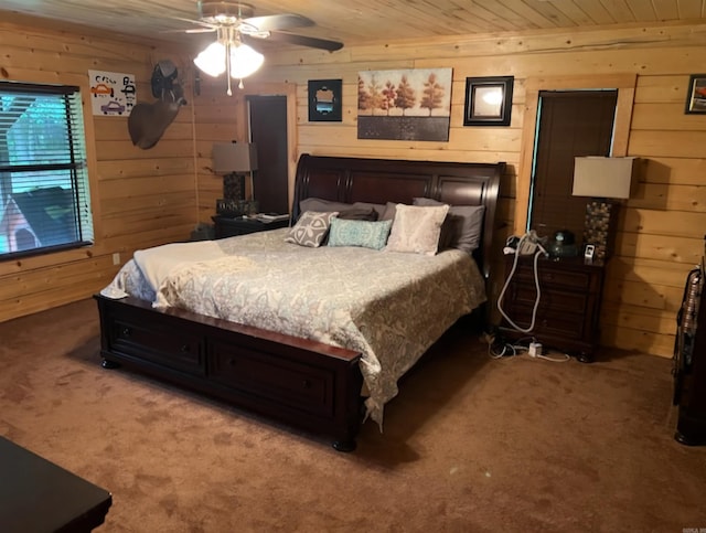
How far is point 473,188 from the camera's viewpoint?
4.33m

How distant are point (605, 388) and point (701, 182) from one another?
154cm

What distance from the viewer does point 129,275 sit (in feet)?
11.8

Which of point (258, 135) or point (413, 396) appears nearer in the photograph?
point (413, 396)

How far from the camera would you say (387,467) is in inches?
104

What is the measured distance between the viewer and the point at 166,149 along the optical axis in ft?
18.4

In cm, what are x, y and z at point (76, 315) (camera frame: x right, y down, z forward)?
(-230, 40, 466)

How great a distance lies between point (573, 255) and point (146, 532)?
10.3 feet

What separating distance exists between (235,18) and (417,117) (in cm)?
200

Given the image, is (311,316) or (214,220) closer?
(311,316)

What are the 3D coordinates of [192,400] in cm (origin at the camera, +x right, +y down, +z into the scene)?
(-93, 77, 324)

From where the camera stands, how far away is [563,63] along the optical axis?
401 centimetres

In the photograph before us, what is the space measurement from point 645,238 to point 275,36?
2850 millimetres

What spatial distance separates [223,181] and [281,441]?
355cm

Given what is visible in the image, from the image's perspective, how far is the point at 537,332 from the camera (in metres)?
4.01

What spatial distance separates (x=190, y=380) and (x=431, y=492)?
1568 millimetres

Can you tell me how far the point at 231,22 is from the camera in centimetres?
298

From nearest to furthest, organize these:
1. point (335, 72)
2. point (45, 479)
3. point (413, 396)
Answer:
point (45, 479) < point (413, 396) < point (335, 72)

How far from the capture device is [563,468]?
2.64m

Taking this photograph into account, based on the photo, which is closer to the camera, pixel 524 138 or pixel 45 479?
pixel 45 479

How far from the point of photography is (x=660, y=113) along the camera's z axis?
12.4 ft

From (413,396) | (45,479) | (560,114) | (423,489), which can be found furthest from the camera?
(560,114)

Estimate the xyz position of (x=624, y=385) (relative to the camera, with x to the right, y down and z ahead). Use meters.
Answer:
(1.71, 0.75, 3.53)
